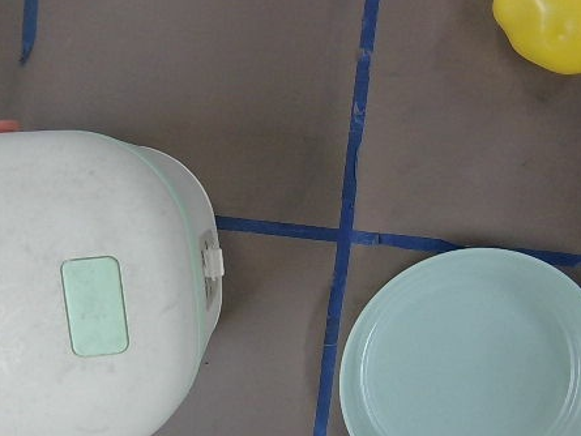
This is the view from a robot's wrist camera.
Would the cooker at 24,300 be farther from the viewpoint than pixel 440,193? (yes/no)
no
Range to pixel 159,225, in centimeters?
approx. 27.6 cm
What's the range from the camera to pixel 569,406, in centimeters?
approx. 44.9 cm
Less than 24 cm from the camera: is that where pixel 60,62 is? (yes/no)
no
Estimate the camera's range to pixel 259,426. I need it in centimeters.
approx. 46.7 cm
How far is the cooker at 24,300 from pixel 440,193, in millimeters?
approx. 299 mm
